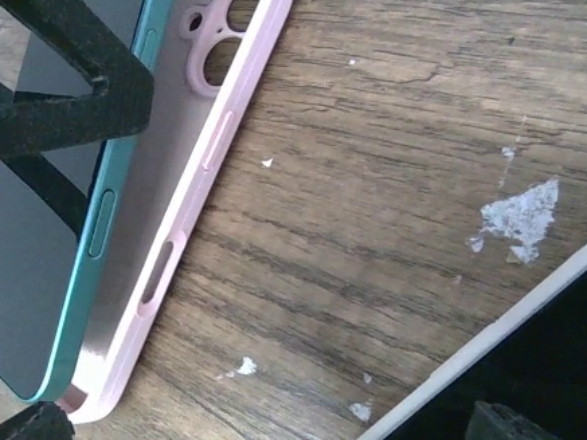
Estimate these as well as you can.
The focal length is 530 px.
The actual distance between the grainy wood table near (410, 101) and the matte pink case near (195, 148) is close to 59 millimeters.
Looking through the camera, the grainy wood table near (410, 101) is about 136 millimeters away.
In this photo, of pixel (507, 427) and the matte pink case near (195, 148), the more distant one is the matte pink case near (195, 148).
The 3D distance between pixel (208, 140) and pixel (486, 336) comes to 88 millimeters.
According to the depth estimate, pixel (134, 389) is 154 millimeters from the camera.
